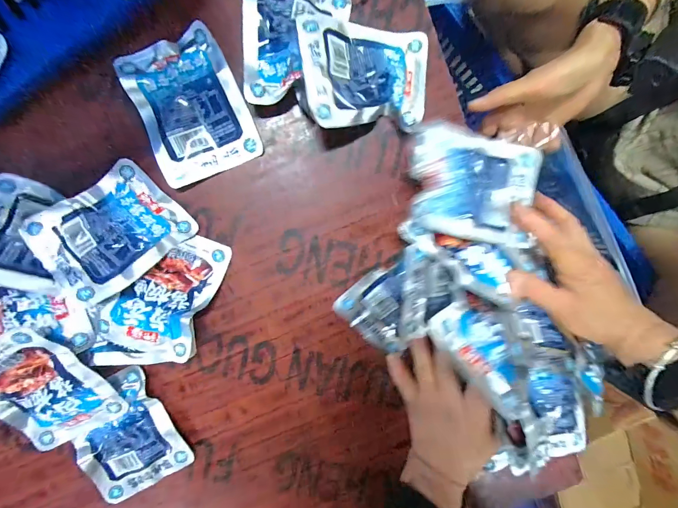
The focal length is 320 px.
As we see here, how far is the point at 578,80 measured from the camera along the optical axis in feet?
0.977

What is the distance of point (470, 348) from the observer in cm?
26.9

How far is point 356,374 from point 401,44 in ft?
1.131

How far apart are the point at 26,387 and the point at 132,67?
321mm

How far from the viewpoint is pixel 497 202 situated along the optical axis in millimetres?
311

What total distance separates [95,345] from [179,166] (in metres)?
0.196

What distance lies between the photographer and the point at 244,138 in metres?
0.319

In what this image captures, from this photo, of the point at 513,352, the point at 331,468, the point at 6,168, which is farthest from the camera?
the point at 331,468

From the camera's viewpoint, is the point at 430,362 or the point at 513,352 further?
the point at 430,362

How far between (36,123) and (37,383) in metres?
0.242

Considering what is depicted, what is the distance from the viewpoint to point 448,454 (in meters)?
0.310

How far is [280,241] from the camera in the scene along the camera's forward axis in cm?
33.5

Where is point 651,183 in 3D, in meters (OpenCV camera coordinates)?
(0.462, -0.105, 0.477)

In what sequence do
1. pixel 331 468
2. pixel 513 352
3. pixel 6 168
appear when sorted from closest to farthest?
pixel 513 352 < pixel 6 168 < pixel 331 468

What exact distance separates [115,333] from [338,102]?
307mm

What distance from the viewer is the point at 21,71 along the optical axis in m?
0.280

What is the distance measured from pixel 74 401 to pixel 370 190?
1.180ft

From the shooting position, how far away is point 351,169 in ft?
1.088

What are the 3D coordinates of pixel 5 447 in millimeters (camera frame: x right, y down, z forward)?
(-373, 217, 360)

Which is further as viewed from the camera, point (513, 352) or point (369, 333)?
point (369, 333)

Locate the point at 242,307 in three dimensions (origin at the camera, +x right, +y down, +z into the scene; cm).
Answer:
(-10.4, 5.7, 34.4)

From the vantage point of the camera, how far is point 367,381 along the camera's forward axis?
362 millimetres
